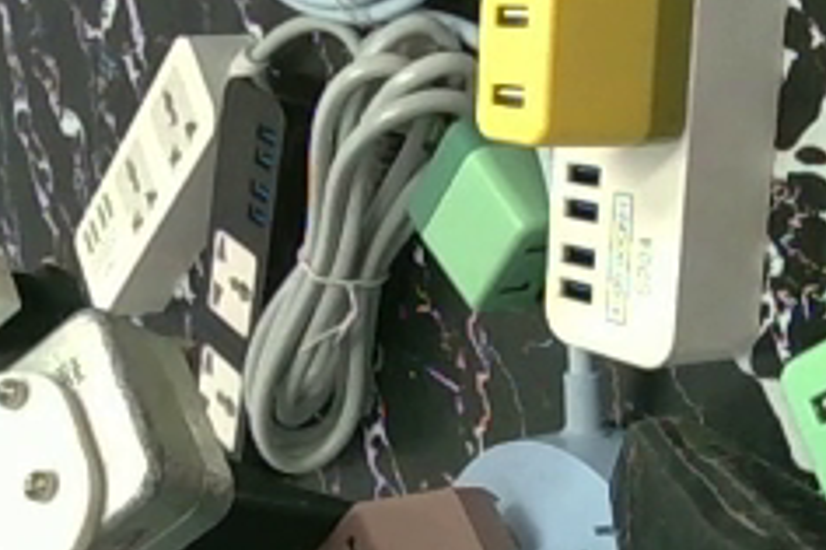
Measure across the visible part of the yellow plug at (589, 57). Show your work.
Physical span: about 5.0 cm
Edge pixels: (481, 57), (687, 57)
Apparent span = 687 - 481 = 206 px
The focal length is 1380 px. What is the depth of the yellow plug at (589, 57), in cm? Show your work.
Depth = focal length * physical span / apparent span = 1380 * 5.0 / 206 = 33.5 cm
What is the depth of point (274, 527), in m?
0.370
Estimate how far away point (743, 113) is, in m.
0.337
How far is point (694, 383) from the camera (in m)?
0.375
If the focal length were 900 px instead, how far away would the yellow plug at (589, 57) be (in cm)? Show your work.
Depth = focal length * physical span / apparent span = 900 * 5.0 / 206 = 21.8 cm
